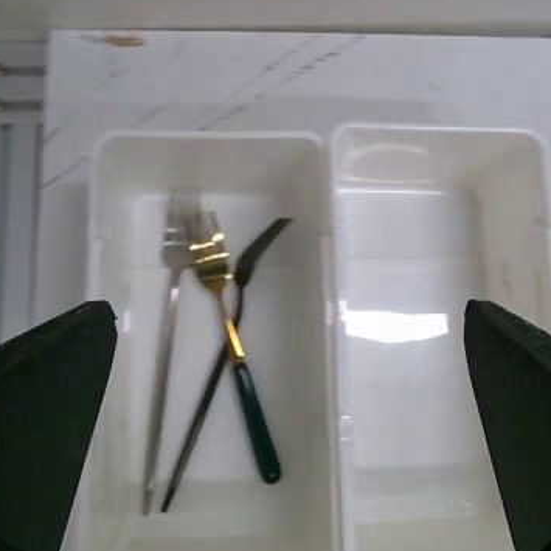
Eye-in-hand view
In the camera's view, which direction should the gripper travel to reach the slim silver metal fork at 182,204, right or left? Left.
Tearing strips off a print of this image starting at its top, which of the gold fork at 208,255 or the teal handle is torn away first? The gold fork.
Is the horizontal gap from the slim silver metal fork at 182,204 to the right edge bigger than half the image width? Yes.
Moving your eyes downward from the top of the picture, which do you hit first: the slim silver metal fork at 182,204 or the teal handle? The slim silver metal fork.
